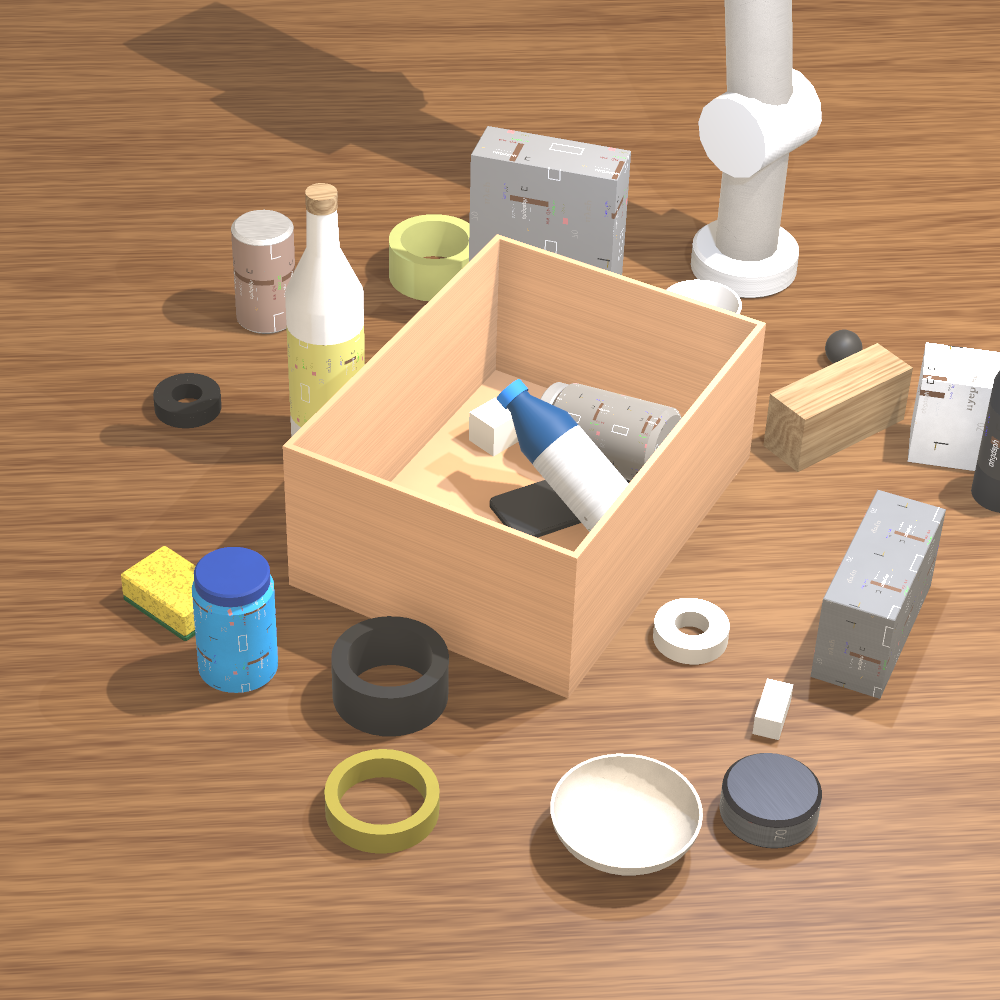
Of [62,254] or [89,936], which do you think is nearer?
[89,936]

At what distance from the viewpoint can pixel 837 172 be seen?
9.020 ft

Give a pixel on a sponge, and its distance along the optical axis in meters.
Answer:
[163,590], 2.104 meters

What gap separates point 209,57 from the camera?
9.587 ft

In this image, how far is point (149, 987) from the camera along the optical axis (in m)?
1.801

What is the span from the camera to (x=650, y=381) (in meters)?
2.326

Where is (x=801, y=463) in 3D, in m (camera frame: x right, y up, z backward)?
(0.306, 0.037, -2.307)

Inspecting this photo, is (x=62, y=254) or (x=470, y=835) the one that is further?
(x=62, y=254)

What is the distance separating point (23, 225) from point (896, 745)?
3.953ft

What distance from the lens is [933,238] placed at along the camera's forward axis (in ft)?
8.678

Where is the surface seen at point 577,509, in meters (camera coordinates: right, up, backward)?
(0.074, -0.009, -2.184)

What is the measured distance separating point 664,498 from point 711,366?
0.710 feet

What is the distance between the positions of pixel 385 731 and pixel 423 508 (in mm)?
200

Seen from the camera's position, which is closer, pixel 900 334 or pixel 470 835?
pixel 470 835

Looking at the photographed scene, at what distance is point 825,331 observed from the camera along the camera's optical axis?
2499 millimetres

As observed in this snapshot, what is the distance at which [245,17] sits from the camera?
3005 mm

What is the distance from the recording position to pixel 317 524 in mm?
2093

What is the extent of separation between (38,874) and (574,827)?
17.69 inches
